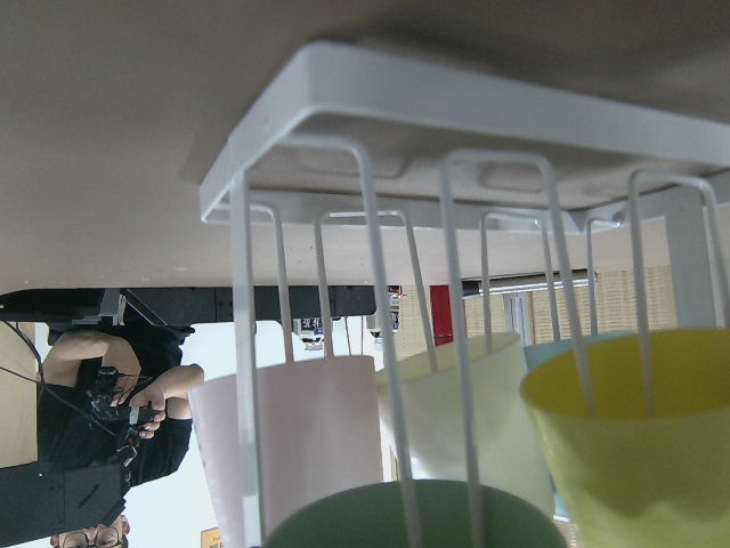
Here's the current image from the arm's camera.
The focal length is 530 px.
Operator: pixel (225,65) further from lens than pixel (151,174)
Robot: nope
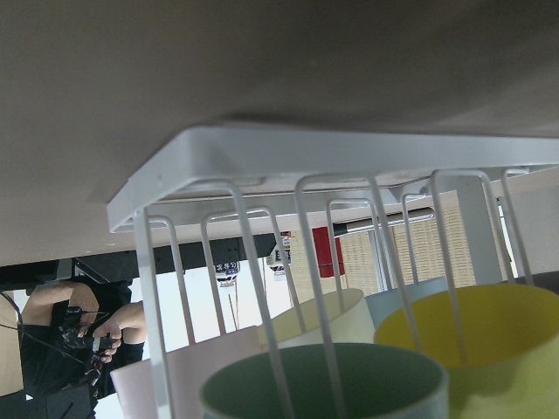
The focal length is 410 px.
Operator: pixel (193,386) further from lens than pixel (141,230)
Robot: yep
